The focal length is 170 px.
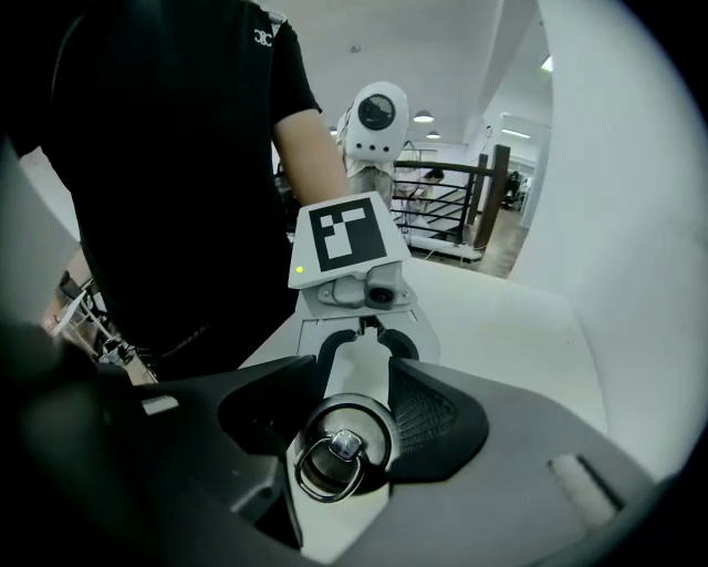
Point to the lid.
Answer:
(341, 446)

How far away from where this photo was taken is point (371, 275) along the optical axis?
10.7 cm

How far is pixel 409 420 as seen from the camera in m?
0.068

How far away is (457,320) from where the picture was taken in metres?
0.255

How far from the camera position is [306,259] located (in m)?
0.116

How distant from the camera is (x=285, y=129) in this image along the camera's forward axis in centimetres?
19.3

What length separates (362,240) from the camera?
0.113m

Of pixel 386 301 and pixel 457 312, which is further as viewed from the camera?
pixel 457 312

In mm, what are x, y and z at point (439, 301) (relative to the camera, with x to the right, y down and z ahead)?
(159, 42, 289)

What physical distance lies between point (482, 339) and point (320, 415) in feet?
0.893

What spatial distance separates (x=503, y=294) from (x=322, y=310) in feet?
1.204

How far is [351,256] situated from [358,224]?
2.5 cm

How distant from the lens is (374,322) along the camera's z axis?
13.2cm

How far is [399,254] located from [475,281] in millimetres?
304

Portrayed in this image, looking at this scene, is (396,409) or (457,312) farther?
(457,312)

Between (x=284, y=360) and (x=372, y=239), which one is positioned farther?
(x=372, y=239)

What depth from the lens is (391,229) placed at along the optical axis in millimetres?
114

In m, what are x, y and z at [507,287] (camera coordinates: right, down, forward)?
(0.331, 0.018, 0.287)
